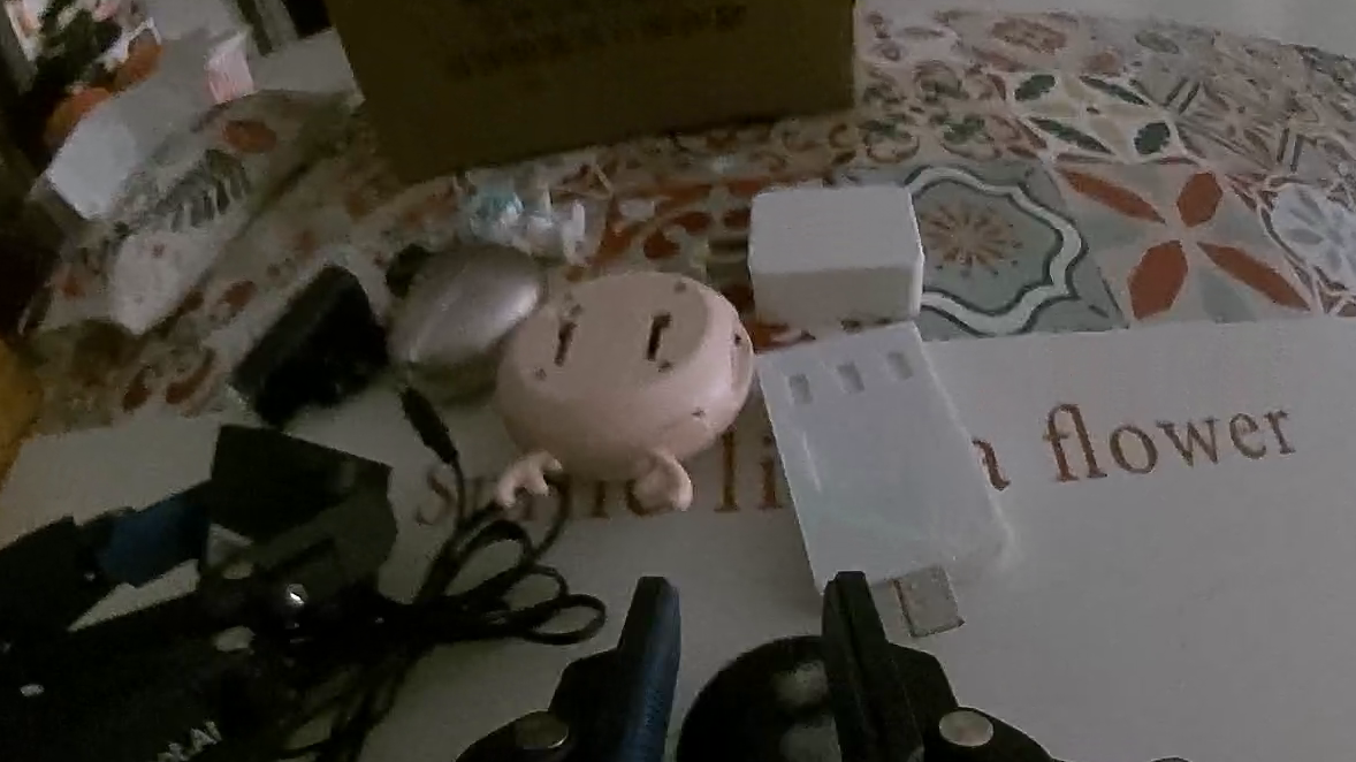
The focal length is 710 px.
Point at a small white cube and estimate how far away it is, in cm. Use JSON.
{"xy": [829, 252], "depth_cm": 21.1}
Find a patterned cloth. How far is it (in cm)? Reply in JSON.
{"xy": [1091, 169], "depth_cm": 26.4}
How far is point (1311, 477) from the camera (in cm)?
16.5
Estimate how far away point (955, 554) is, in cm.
15.4
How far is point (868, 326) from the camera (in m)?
0.221
